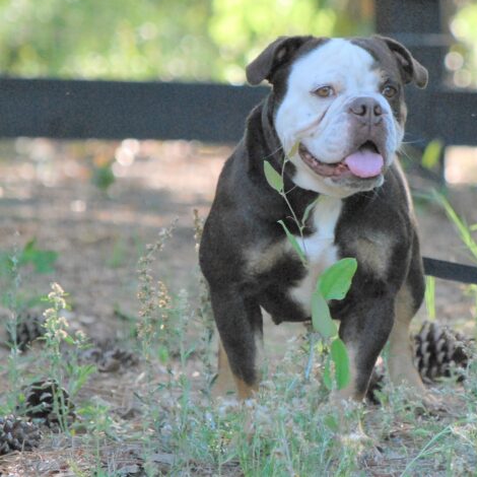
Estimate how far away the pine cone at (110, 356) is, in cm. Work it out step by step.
Edge pixels: (88, 343), (127, 367)
Real size ~ 14.4 cm
Size in the image = sqrt((127 - 88)**2 + (367 - 343)**2) = 46 px
Focal length ~ 2440 px
Depth = focal length * real size / size in the image = 2440 * 14.4 / 46 = 763.8 cm
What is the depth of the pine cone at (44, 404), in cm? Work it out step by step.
Edge pixels: (20, 408), (74, 408)
Real size ~ 14.2 cm
Size in the image = 74 - 20 = 54 px
Depth = focal length * real size / size in the image = 2440 * 14.2 / 54 = 641.6 cm
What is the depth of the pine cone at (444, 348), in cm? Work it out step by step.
Edge pixels: (429, 320), (429, 383)
Real size ~ 19.5 cm
Size in the image = 383 - 320 = 63 px
Depth = focal length * real size / size in the image = 2440 * 19.5 / 63 = 755.2 cm
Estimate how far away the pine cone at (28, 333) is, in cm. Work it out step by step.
Edge pixels: (39, 314), (16, 345)
Real size ~ 12.7 cm
Size in the image = sqrt((39 - 16)**2 + (345 - 314)**2) = 39 px
Depth = focal length * real size / size in the image = 2440 * 12.7 / 39 = 794.6 cm
